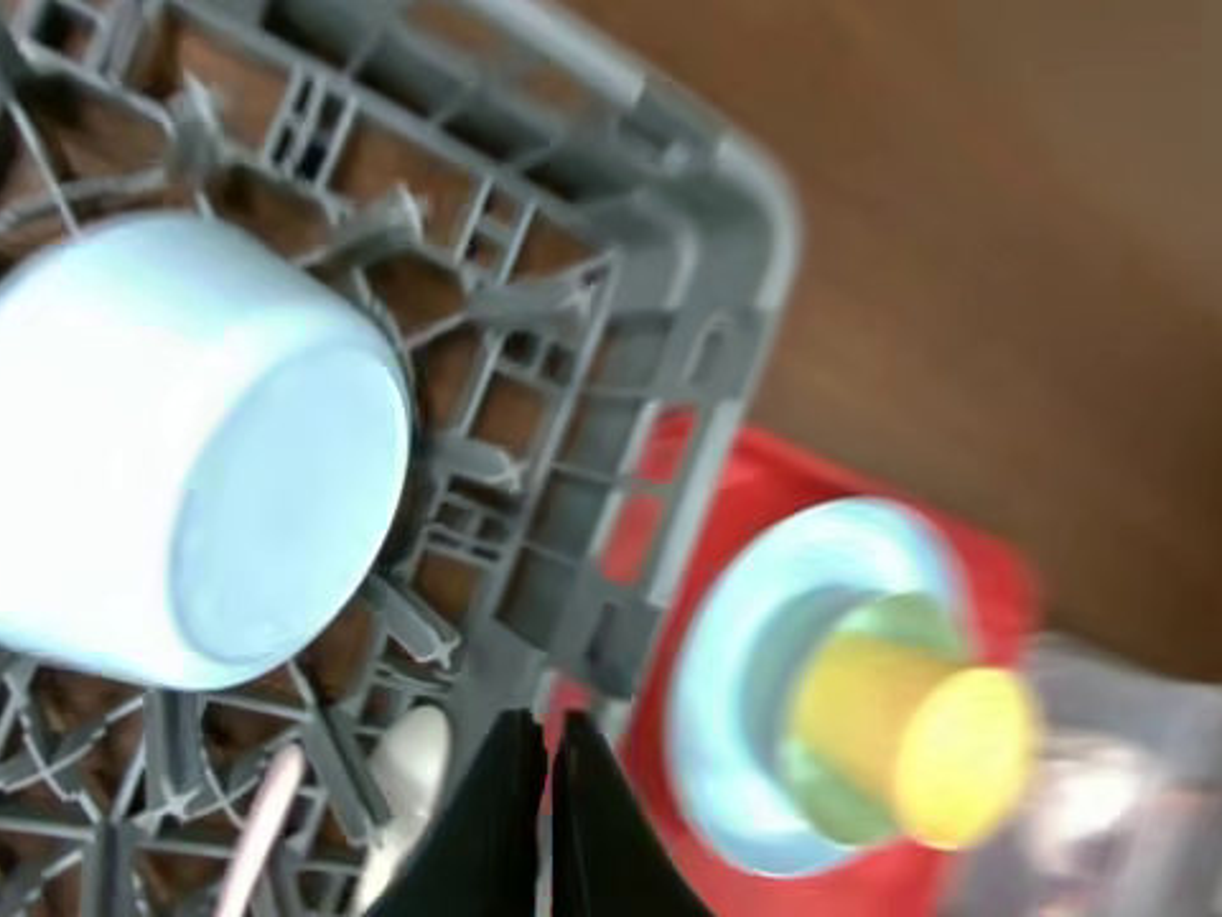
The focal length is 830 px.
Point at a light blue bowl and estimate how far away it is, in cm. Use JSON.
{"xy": [154, 447], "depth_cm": 17.0}
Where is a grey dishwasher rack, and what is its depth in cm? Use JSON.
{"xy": [716, 281], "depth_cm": 26.9}
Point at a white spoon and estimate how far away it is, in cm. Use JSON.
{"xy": [403, 762], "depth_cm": 28.7}
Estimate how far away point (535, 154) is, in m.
0.277
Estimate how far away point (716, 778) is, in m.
0.386
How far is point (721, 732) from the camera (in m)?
0.385
